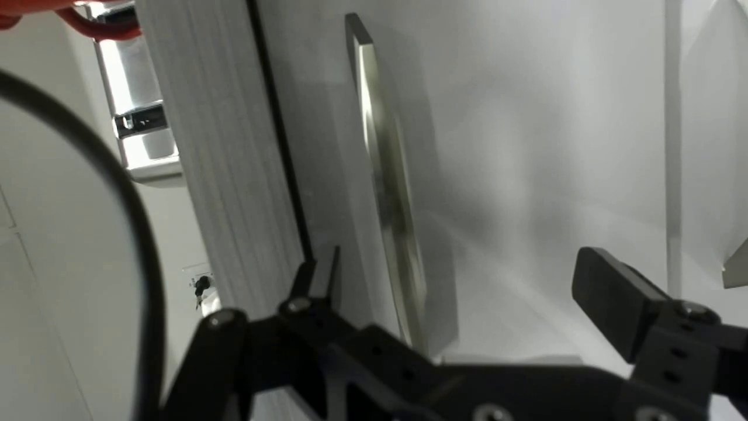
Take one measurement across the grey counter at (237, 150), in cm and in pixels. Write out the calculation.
Real size ≈ 3.6 cm
Opposite edges: (182, 163), (276, 141)
Size in pixels = √((276 - 182)² + (163 - 141)²) = 97 px
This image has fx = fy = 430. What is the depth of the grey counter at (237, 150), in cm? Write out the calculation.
Depth = focal length · real size / size in pixels = 430 · 3.6 / 97 = 16.0 cm
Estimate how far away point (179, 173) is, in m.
0.545
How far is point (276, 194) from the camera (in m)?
0.170
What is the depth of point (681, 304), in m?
0.117
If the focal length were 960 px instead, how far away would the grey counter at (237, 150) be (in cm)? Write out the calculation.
Depth = focal length · real size / size in pixels = 960 · 3.6 / 97 = 35.6 cm
